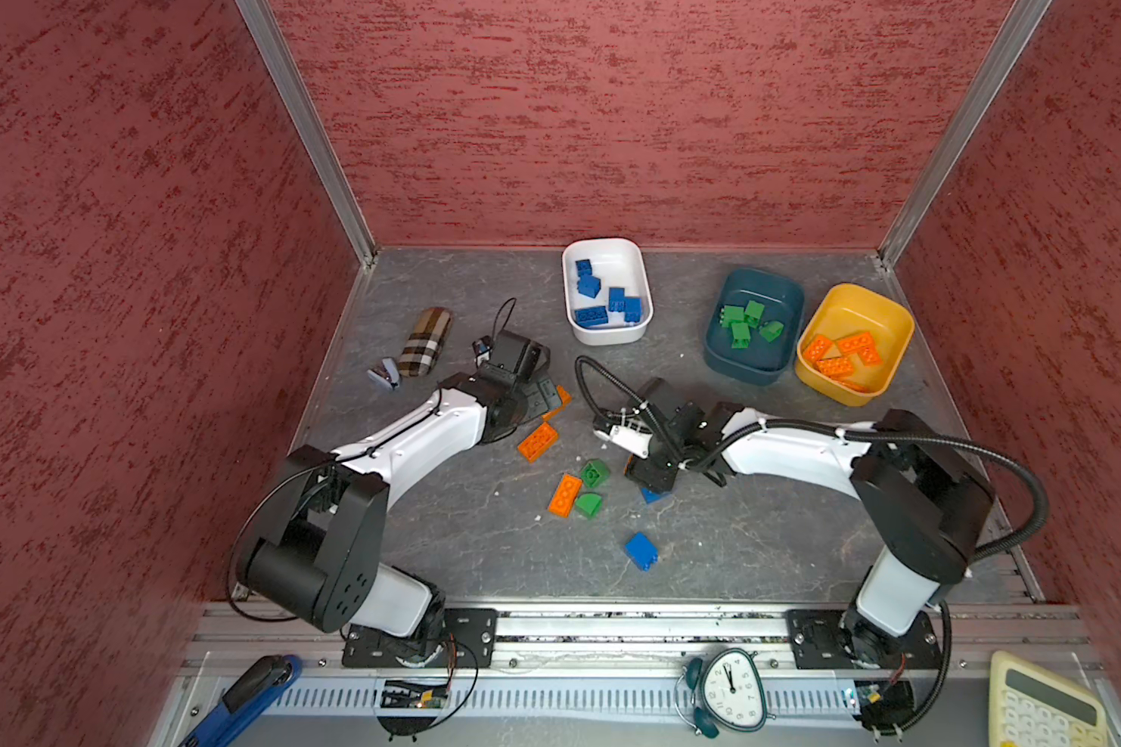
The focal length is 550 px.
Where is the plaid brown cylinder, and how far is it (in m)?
(436, 323), 1.068 m
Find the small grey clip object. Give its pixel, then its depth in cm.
(386, 376), 100.9 cm
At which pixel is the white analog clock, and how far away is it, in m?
(723, 689), 0.690 m
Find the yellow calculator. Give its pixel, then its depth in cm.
(1036, 713), 68.8 cm
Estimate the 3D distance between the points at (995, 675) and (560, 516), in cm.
62.1
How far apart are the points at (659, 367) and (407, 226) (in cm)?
64.9
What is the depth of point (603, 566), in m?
0.83
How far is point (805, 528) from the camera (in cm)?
86.2
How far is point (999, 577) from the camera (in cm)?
81.6
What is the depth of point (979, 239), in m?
0.98
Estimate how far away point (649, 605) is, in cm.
80.3
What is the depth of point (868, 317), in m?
1.11
